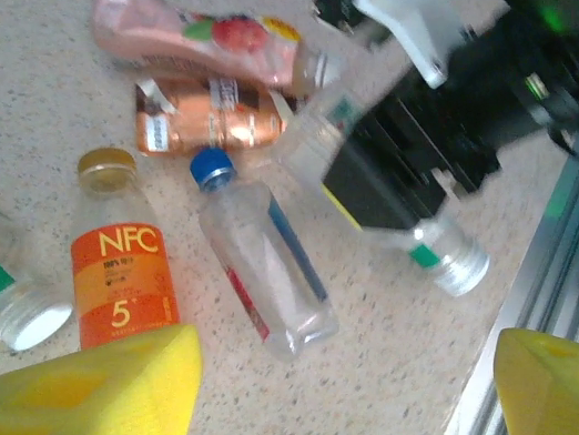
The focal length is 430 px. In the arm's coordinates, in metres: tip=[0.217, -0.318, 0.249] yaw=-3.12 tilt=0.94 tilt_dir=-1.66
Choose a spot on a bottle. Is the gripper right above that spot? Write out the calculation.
Bottle: at (124, 294)
Where the gripper would land: (298, 388)
Offset right in the picture: about -0.107 m
Offset up in the picture: about 0.046 m
Picture right, in the arm's axes = (cos(yaw), sin(yaw)) = (cos(-3.12), sin(-3.12)) = (-1.000, -0.022)
Picture up, in the arm's axes = (-sin(yaw), cos(yaw)) = (0.022, -1.000)
Move = offset right * picture right + offset up * picture up = -0.107 * (-1.000, -0.022) + 0.046 * (0.022, -1.000) = (0.108, -0.044) m
Target = tip + move = (0.217, -0.318) + (0.108, -0.044) = (0.325, -0.362) m
Length of the move = sqrt(0.108^2 + (-0.044)^2) = 0.117 m
Lined up (within 0.02 m)? 0.117 >= 0.02, so no
